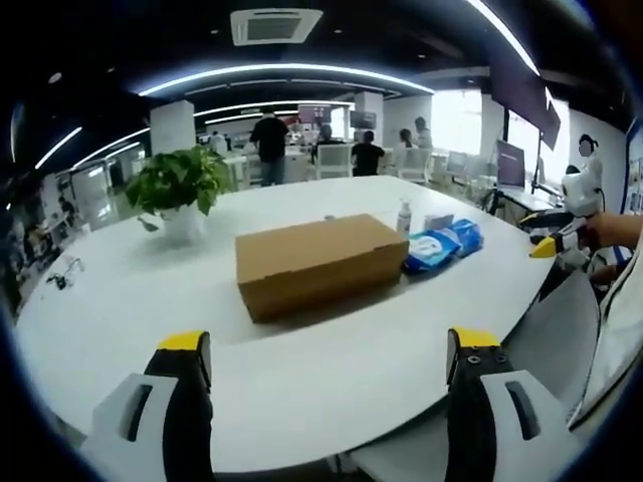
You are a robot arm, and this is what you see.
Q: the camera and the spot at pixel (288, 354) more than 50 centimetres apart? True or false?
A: False.
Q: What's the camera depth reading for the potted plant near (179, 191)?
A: Depth: 45.4 centimetres.
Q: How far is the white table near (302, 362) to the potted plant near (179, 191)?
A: About 51.0 centimetres.
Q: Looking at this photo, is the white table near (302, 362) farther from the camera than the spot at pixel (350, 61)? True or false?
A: False.
